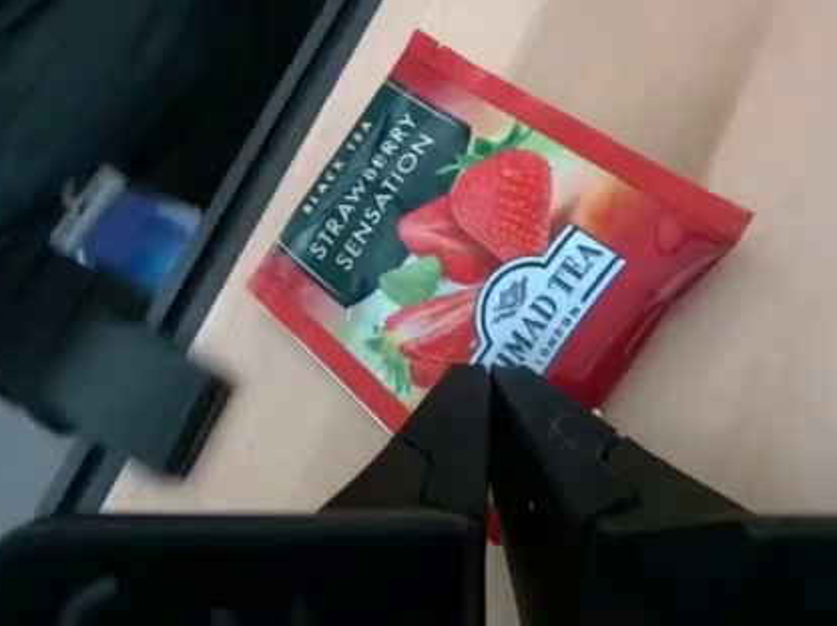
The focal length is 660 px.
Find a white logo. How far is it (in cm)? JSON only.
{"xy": [542, 291], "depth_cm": 10.6}
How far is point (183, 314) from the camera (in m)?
0.148
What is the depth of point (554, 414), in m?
0.084
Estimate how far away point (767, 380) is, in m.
0.095
